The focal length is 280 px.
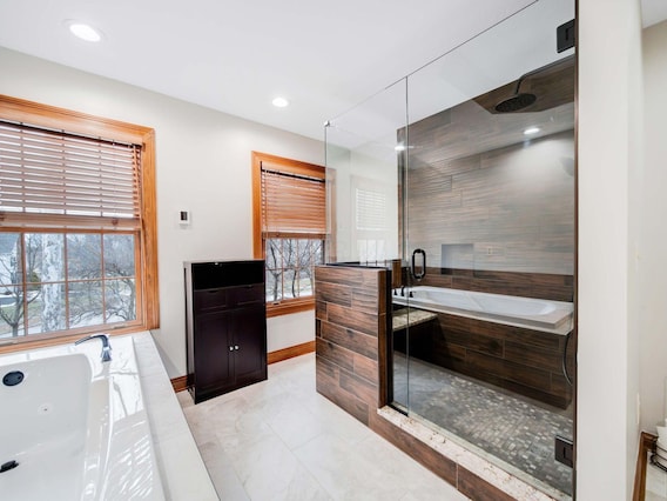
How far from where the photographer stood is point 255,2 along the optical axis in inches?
60.2

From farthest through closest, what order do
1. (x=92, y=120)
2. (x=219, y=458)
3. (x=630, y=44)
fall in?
1. (x=92, y=120)
2. (x=219, y=458)
3. (x=630, y=44)

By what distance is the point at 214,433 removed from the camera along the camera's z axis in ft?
6.39

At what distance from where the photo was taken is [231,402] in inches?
90.8

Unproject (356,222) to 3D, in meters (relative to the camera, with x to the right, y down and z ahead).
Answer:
(0.23, -0.27, 2.73)

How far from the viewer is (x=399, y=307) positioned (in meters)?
2.07

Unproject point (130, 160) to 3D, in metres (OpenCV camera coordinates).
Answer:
(-1.68, -0.75, 2.33)

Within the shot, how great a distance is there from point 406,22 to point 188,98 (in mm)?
1930

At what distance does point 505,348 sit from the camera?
2.21 metres

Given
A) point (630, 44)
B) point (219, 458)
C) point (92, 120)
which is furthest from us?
point (92, 120)

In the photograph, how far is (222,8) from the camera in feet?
5.15

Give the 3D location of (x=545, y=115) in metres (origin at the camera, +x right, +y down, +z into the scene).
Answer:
(1.46, -0.93, 1.88)

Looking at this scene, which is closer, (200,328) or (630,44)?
(630,44)

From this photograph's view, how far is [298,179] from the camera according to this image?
333cm

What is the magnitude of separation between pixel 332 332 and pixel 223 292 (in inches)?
40.1

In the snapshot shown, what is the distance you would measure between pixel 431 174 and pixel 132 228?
273 cm

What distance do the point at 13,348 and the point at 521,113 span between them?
4017 mm

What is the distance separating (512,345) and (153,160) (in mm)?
3324

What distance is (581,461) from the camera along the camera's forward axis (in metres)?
1.12

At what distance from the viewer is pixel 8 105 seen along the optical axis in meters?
1.88

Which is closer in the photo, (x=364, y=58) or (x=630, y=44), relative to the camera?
(x=630, y=44)

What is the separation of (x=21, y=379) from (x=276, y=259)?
80.4 inches

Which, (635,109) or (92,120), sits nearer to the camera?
(635,109)
